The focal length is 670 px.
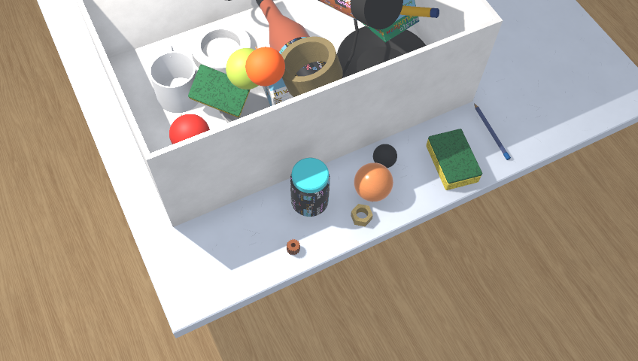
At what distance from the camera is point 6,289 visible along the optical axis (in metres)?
1.874

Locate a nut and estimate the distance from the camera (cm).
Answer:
(360, 220), 112.2 cm

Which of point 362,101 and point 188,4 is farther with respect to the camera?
point 188,4

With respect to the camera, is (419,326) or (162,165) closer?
(162,165)

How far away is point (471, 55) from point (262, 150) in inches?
15.14

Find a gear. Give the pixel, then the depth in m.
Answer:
[293,247], 1.113 m

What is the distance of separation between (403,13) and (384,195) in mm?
320

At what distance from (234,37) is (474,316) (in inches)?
41.22

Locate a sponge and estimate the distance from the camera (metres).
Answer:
(217, 91), 1.179 metres

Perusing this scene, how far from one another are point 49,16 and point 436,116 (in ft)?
2.614

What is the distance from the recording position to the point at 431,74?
1110 millimetres

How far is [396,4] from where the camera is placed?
1.075 m

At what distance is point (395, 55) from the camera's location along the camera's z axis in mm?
1310

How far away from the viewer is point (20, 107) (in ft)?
7.129

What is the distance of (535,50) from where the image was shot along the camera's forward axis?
4.370 feet

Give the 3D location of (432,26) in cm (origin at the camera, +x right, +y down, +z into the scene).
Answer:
(21.8, -29.4, 127.8)

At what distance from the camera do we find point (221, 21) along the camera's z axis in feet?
4.422

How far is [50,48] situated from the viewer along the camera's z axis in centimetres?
229.6

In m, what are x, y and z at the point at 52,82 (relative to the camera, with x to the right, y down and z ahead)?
(-0.886, -0.326, 2.226)
